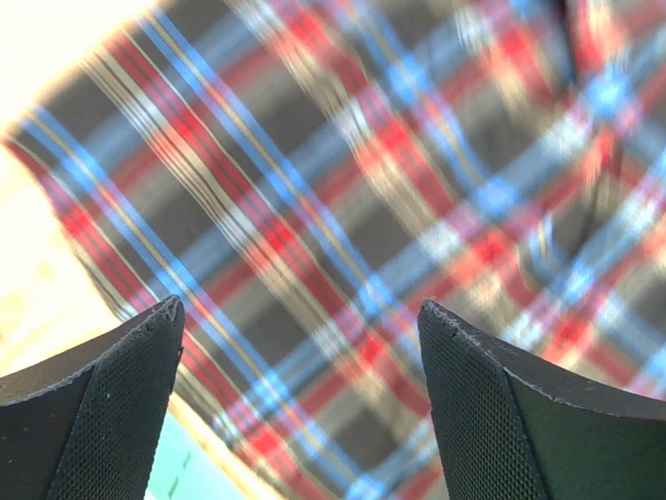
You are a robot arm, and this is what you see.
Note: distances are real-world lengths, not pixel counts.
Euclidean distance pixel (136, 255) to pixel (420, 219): 225 millimetres.
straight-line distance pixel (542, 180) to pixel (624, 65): 105 millimetres.
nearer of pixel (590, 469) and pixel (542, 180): Pixel (590, 469).
